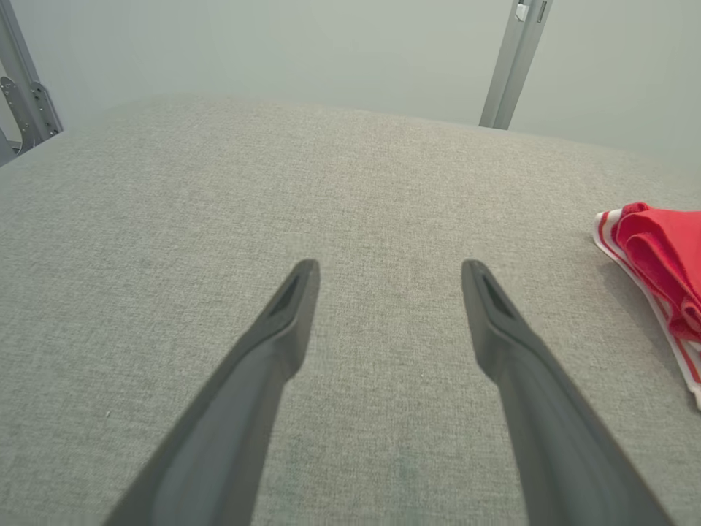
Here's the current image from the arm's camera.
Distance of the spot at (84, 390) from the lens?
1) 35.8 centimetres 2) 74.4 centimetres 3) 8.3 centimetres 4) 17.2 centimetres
4
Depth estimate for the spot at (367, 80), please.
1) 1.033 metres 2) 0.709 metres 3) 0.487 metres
2
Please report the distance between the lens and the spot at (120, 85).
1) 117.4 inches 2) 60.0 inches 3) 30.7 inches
3
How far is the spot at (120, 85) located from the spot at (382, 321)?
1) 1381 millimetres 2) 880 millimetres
2
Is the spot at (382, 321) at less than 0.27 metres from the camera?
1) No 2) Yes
2
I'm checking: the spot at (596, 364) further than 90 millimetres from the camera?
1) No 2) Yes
2
